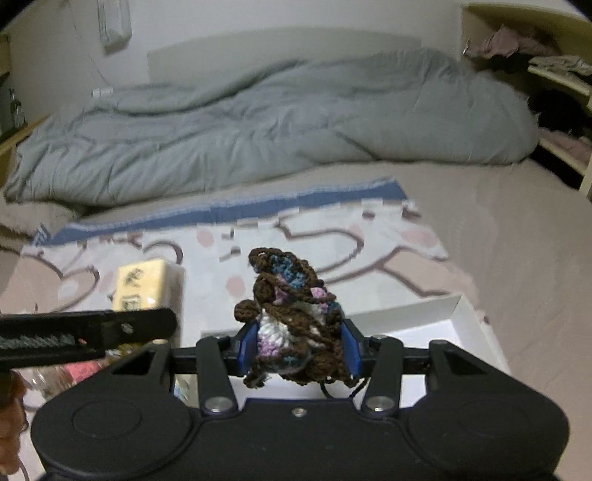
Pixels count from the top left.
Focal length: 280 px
I'm trying to figure out how much farther back the cartoon-print cloth seen at (207,259) is than the white box seen at (455,318). Any idea? No need to be exact. -> 0.13m
I'm trying to figure out how much farther back the surface at (157,189) is than the surface at (508,279). Any idea? No need to be exact. -> 0.24m
I'm trying to figure out how much farther back the beige sheet seen at (518,259) is than the surface at (374,326). Any idea? No need to be exact. -> 0.09m
I'm trying to figure out how much farther back the surface at (410,156) is than the surface at (423,222). Any idea? No need to be exact. -> 0.20m
I'm trying to figure out how much farther back the surface at (406,148) is than the surface at (302,215). Any idea? No need to be exact. -> 0.16m
